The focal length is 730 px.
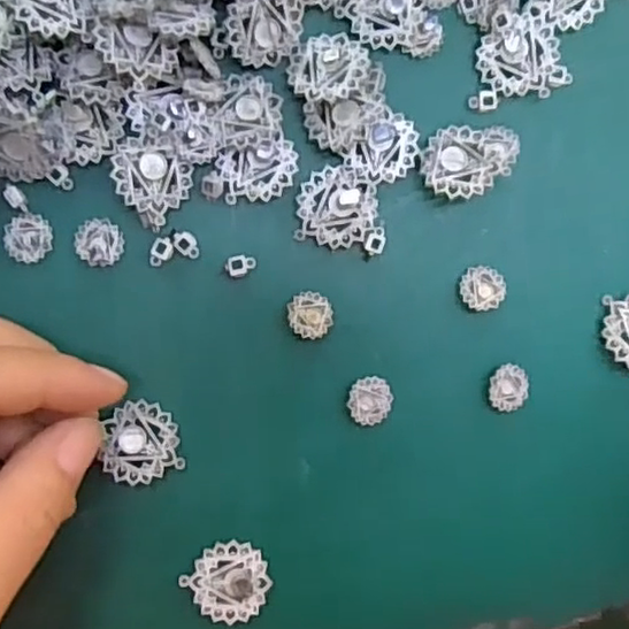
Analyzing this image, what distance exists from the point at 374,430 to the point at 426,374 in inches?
0.92

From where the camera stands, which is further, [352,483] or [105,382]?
[352,483]

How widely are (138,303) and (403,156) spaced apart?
3.54 inches

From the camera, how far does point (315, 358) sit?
0.22m

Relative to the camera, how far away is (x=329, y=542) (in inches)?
8.70

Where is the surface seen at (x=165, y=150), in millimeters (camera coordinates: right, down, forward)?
(-43, -47, 210)

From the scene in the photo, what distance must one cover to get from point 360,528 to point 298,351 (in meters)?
0.06

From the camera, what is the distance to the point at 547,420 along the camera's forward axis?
229mm

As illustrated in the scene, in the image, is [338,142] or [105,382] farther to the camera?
[338,142]

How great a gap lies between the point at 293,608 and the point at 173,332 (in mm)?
91

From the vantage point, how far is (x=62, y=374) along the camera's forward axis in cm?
18.2

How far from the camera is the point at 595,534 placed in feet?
0.76

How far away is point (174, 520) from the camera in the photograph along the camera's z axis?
8.47 inches

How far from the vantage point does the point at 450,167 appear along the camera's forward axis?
8.63 inches

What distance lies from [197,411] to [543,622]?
0.12m

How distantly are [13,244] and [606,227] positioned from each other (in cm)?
17.8

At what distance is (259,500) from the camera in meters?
0.22

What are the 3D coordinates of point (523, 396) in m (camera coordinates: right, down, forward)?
(0.063, 0.025, 0.226)

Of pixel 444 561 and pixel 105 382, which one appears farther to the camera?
pixel 444 561

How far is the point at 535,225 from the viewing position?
22.8 cm

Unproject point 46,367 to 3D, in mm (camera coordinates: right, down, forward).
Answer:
(-67, 13, 180)
